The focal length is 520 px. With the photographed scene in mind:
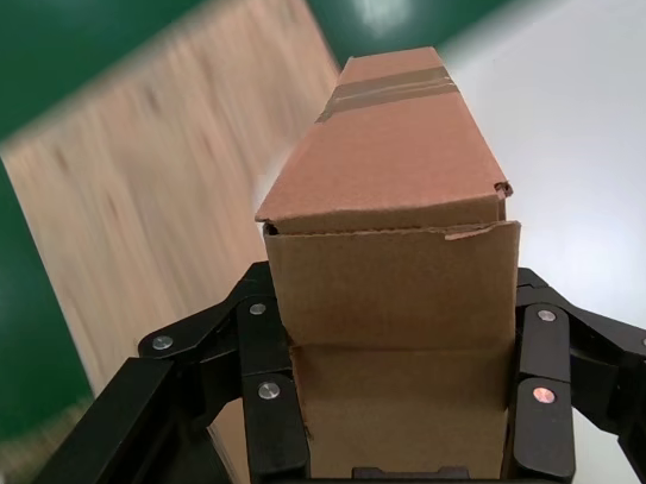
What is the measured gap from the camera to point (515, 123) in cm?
41.3

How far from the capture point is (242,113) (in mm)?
460

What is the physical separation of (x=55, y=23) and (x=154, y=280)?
259mm

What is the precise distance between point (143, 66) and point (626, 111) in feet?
1.36

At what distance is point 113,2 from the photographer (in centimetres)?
48.2

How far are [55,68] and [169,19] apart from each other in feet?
0.40

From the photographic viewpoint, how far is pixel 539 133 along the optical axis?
0.41m

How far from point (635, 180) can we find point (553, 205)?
64mm

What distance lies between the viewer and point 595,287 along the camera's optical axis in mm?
398

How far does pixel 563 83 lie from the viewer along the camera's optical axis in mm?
402

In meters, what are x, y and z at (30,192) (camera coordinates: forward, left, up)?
(0.505, 0.276, 0.048)

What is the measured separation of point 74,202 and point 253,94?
198 mm

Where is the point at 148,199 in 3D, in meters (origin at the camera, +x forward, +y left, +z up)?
(0.479, 0.158, 0.039)

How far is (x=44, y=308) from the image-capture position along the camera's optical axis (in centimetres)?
49.9

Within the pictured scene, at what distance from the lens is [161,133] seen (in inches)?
18.71

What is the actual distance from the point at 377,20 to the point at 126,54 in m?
0.23

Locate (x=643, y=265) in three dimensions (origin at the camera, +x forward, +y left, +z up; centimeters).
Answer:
(38.9, -25.1, -1.9)

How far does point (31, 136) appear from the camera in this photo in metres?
0.50
